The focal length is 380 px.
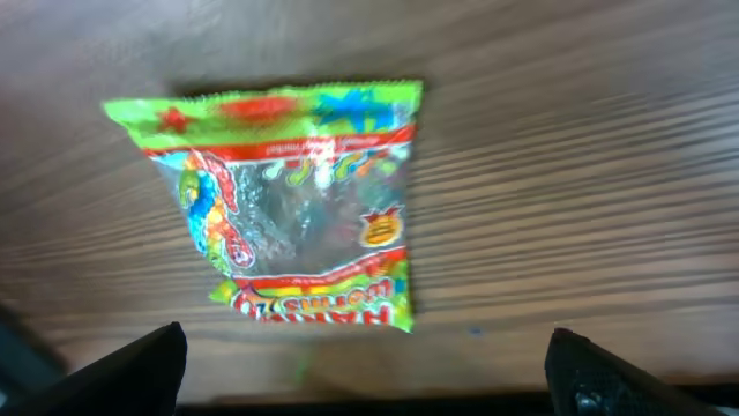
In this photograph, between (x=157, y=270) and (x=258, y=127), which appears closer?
(x=258, y=127)

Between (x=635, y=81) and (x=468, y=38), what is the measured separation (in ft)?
0.251

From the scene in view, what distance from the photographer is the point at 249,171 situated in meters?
0.177

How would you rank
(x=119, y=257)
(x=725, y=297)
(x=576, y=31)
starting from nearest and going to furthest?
(x=576, y=31)
(x=725, y=297)
(x=119, y=257)

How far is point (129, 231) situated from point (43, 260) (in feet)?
0.310

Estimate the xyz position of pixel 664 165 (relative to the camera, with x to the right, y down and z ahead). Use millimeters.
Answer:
(147, -20, 183)

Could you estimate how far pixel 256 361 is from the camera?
12.80 inches

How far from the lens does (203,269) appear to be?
268 mm

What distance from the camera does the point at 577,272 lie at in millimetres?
226

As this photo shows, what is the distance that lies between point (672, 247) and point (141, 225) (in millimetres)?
327

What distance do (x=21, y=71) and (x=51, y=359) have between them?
0.311m

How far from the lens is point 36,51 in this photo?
0.192 metres

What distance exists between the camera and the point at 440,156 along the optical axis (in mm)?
195

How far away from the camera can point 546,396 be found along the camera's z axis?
0.299 m

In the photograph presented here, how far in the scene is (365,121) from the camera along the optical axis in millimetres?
173

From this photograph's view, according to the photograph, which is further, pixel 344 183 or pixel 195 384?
pixel 195 384

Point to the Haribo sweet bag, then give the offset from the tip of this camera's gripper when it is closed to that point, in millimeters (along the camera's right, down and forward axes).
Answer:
[301,202], offset (-32, -37, 91)

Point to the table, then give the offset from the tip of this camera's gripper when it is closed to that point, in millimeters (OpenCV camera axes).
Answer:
[579, 173], offset (109, -52, 96)

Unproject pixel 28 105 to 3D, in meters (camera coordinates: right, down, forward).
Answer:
(-0.192, -0.057, 0.211)
